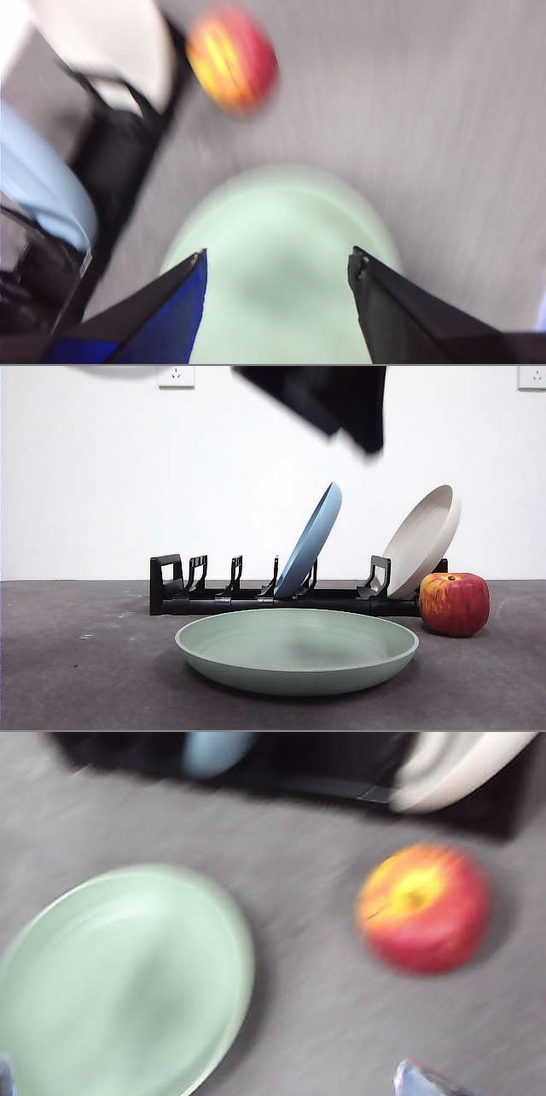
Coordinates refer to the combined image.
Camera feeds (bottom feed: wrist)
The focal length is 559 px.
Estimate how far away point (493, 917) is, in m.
0.360
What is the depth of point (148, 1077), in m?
0.383
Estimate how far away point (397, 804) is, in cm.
39.0
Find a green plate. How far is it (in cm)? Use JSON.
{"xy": [117, 1000], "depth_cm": 41.9}
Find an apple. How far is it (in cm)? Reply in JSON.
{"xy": [423, 908], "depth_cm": 31.1}
